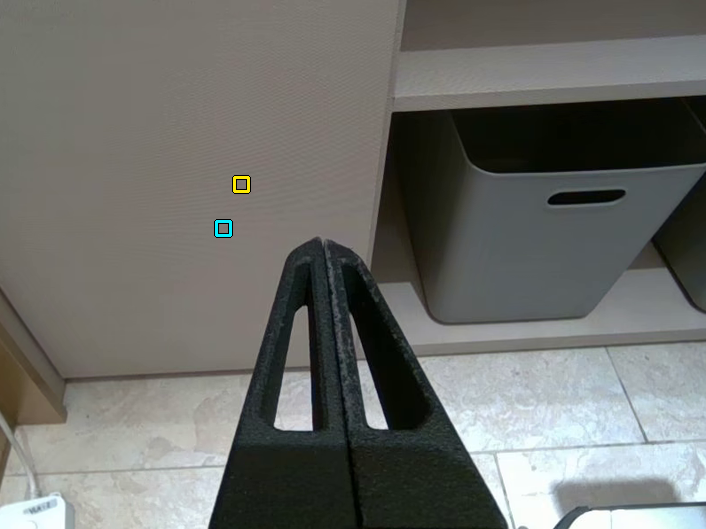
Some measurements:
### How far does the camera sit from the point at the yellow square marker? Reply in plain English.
Approximately 526 mm.

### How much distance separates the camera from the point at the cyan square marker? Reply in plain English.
That's 570 mm.

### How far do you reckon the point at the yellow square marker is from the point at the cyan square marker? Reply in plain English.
Roughly 63 mm.

